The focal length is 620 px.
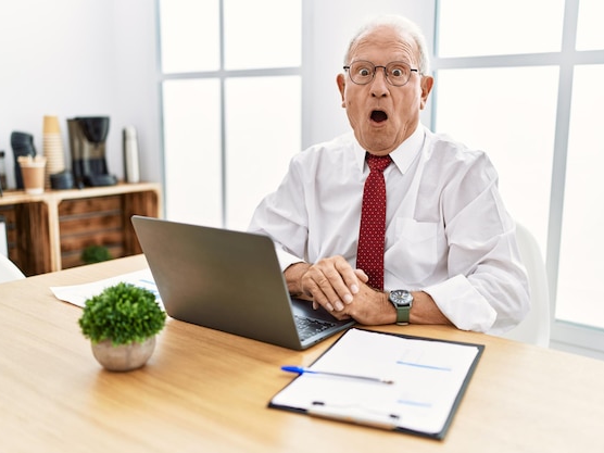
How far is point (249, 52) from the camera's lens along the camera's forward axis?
307 centimetres

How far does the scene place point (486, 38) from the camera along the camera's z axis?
2284 mm

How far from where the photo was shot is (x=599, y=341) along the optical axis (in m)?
2.13

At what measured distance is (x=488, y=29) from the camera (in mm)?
2272

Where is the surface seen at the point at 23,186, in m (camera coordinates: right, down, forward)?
(-1.41, -0.20, 3.14)

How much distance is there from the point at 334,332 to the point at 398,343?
134 mm

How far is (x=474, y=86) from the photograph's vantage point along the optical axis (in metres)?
2.34

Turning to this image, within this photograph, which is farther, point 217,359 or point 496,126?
point 496,126

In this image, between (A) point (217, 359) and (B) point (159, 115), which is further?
(B) point (159, 115)

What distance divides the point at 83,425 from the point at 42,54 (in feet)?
9.38

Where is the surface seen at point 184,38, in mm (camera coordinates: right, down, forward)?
(-636, -1014, 3339)

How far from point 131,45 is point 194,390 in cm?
292

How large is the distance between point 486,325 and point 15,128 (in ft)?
9.11

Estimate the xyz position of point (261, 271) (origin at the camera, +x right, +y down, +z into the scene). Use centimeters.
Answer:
(-7, 8, 104)

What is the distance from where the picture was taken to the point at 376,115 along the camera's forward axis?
164cm

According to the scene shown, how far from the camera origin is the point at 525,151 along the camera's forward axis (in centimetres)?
224

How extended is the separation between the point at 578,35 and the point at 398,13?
0.69 m

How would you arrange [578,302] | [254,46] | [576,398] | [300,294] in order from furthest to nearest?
[254,46]
[578,302]
[300,294]
[576,398]

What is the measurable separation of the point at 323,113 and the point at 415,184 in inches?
46.8

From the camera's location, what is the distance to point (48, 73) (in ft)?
10.8

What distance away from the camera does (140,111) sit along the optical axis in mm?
3526

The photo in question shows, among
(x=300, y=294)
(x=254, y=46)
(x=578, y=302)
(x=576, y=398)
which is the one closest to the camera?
(x=576, y=398)
